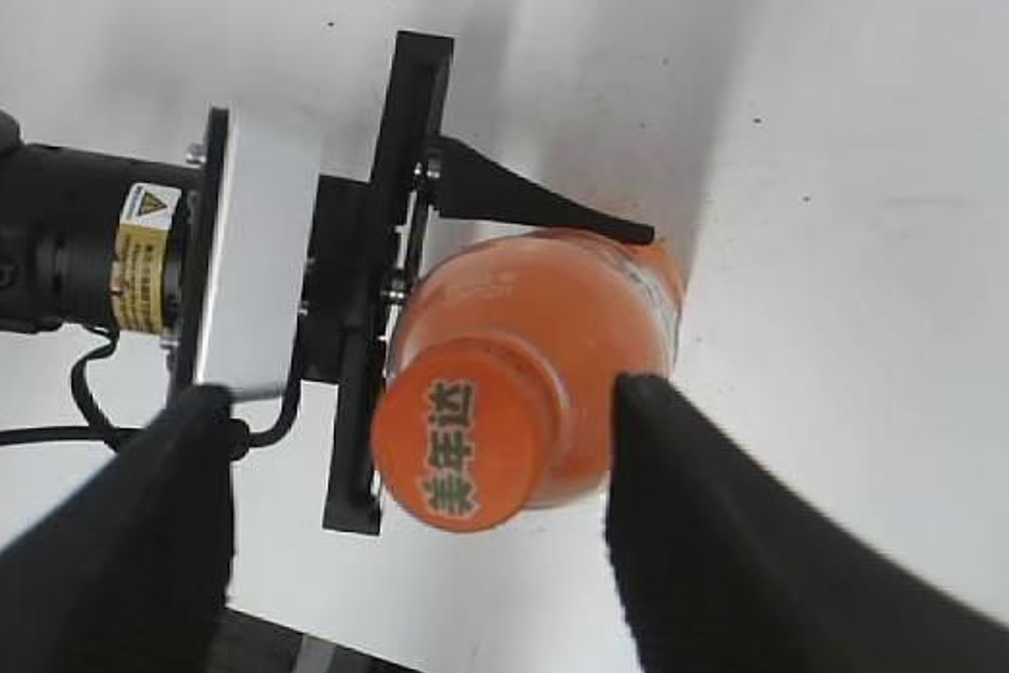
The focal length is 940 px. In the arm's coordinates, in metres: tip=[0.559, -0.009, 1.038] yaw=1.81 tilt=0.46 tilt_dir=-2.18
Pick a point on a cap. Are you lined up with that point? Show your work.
Cap: at (460, 442)
Where the gripper would land: (473, 399)
Gap right in the picture: about -0.002 m
Gap up in the picture: about -0.007 m
Picture right, in the arm's axes = (cos(yaw), sin(yaw)) = (cos(1.81), sin(1.81)) = (-0.237, 0.972)
Picture up, in the arm's axes = (-sin(yaw), cos(yaw)) = (-0.972, -0.237)
Move = gap right * picture right + gap up * picture up = -0.002 * (-0.237, 0.972) + (-0.007) * (-0.972, -0.237) = (0.007, 0.000) m
New position = tip + move = (0.559, -0.009) + (0.007, 0.000) = (0.566, -0.009) m
Distance to move = sqrt(0.007^2 + 0.000^2) = 0.007 m
Lined up (within 0.02 m)? 0.007 < 0.02, so yes
